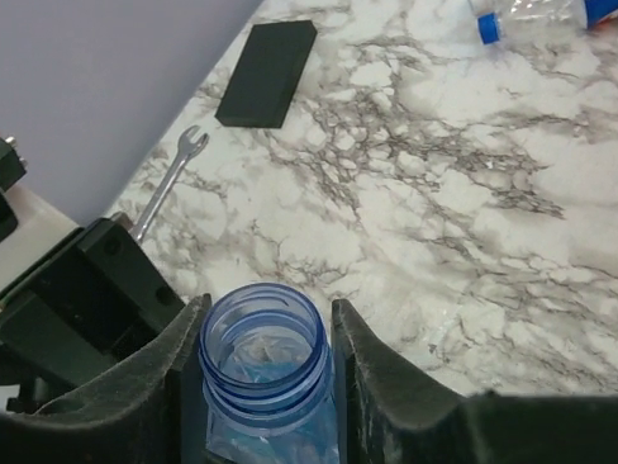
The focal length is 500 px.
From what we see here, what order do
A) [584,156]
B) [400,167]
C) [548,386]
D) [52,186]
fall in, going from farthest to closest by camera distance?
1. [52,186]
2. [400,167]
3. [584,156]
4. [548,386]

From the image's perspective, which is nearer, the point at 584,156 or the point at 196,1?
the point at 584,156

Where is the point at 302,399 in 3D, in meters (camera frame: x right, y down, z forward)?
(-0.002, 0.043, 0.127)

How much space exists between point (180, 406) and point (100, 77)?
714 millimetres

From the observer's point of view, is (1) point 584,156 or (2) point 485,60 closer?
(1) point 584,156

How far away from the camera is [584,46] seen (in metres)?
0.521

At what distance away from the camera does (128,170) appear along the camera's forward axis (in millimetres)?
791

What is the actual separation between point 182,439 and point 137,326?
0.159 metres

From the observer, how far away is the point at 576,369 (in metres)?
0.408

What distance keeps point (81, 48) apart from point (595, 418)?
75.6 centimetres

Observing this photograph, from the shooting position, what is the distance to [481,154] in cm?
52.2

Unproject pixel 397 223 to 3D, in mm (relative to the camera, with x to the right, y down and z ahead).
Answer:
(93, -8, 531)

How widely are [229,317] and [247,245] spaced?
1.575ft

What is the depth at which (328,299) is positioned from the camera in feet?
1.738

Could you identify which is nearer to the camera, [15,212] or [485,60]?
[15,212]

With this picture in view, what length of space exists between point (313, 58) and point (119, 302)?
1.756 ft

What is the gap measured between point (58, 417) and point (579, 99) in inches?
21.79

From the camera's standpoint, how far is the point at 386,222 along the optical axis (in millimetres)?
537

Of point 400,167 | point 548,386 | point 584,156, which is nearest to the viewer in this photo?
point 548,386

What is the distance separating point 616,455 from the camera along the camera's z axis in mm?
31

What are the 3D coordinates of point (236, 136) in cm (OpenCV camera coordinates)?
(-10.1, -13.2, 69.0)

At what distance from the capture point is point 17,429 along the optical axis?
41mm

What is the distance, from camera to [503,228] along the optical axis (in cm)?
48.1
